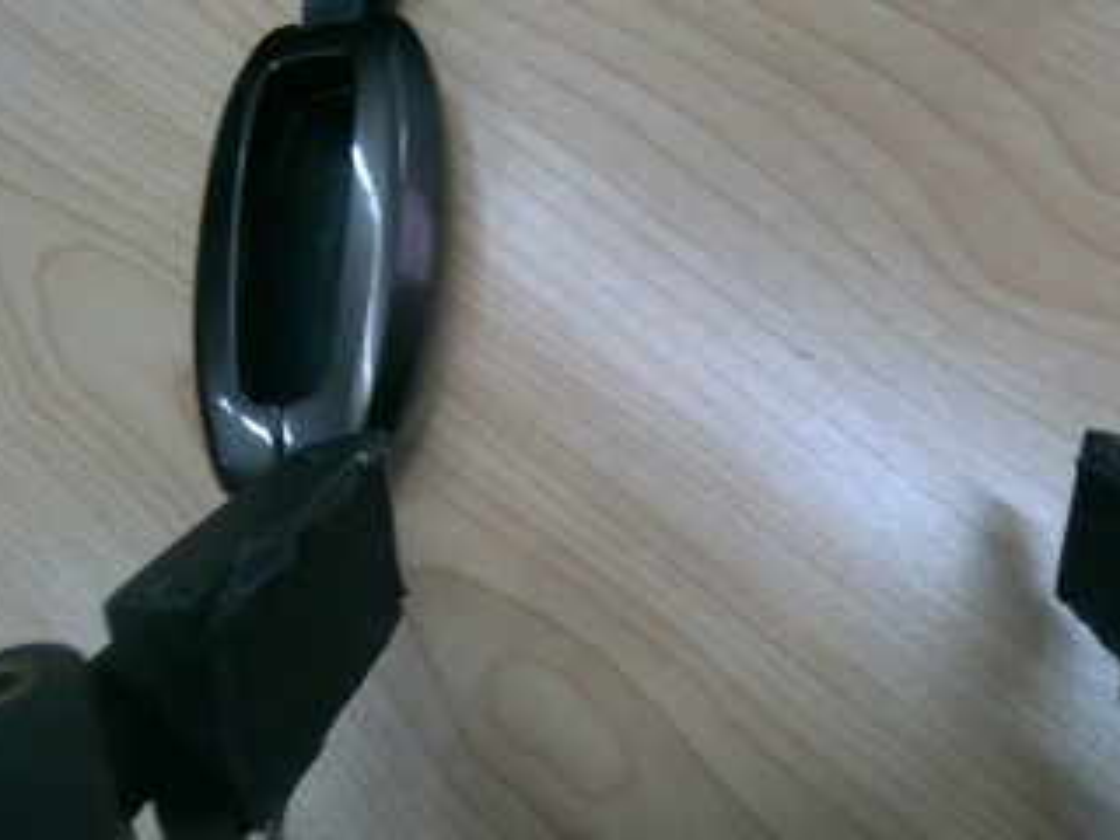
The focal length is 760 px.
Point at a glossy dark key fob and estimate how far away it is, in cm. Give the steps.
Position in the image: (323, 204)
Edge pixels: (201, 252), (439, 252)
Apparent span = 439 - 201 = 238 px
True span ≈ 3.8 cm
Depth = focal length · true span / apparent span = 760 · 3.8 / 238 = 12.1 cm
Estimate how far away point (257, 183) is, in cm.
12.5
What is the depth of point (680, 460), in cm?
12.1
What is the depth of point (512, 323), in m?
0.131
